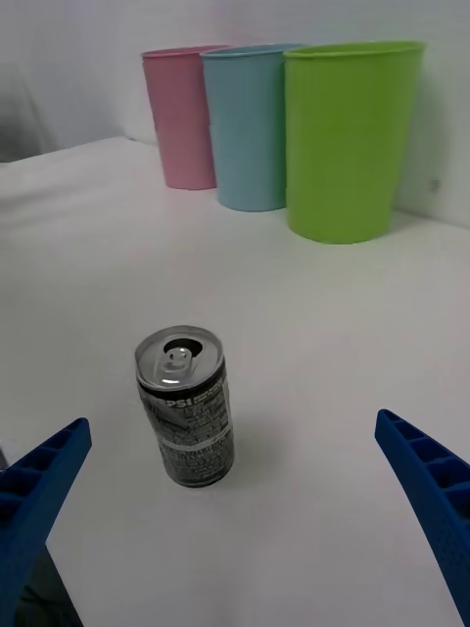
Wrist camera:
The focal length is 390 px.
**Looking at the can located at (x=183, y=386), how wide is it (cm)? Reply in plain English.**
For the can located at (x=183, y=386), the width is 4.9 centimetres.

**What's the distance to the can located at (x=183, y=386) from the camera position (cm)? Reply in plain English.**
In this image, the depth of the can located at (x=183, y=386) is roughly 20.2 centimetres.

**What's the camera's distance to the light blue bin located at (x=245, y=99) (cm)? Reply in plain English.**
The depth of the light blue bin located at (x=245, y=99) is 53.7 centimetres.

